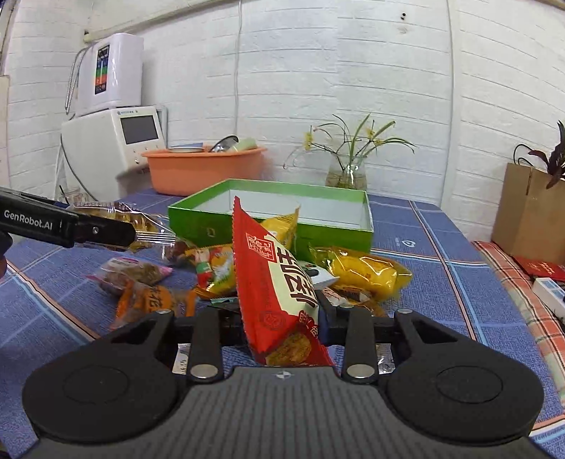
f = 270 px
what is distance of pixel (x=192, y=80) to the camera
A rough figure will do. Tell me briefly.
The camera is 80cm from pixel (x=192, y=80).
what is distance of pixel (x=305, y=173) to the camera
A rough figure will do. Tell me briefly.
The camera is 81cm from pixel (x=305, y=173).
what is distance of pixel (x=90, y=149) to the camera
A rough figure will do. Tell me briefly.
The camera is 74cm from pixel (x=90, y=149).
